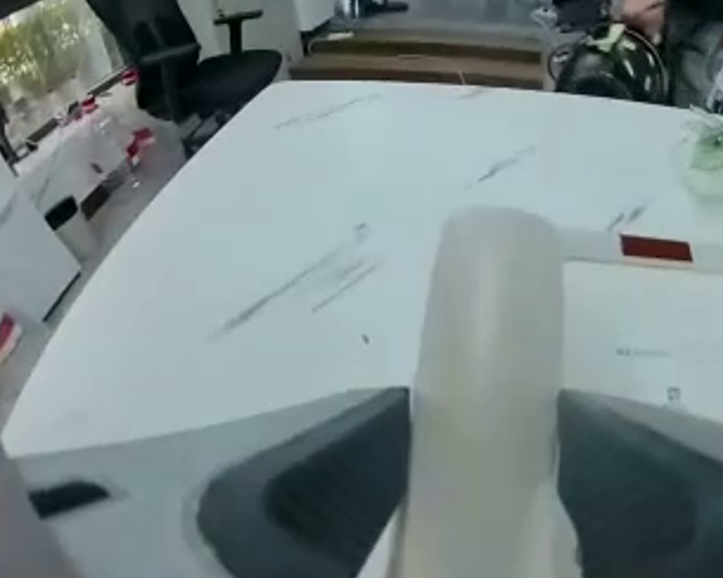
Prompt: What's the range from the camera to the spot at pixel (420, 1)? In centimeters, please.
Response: About 278.9 centimeters from the camera.

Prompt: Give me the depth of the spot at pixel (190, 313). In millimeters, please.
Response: The depth is 256 millimeters.

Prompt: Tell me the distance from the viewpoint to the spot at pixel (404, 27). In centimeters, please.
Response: Close to 234.4 centimeters.

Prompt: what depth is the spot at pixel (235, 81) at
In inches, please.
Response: It's 52.0 inches away.

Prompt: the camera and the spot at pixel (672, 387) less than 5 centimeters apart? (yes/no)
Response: no

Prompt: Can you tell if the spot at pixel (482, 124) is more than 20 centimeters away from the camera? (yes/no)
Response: yes

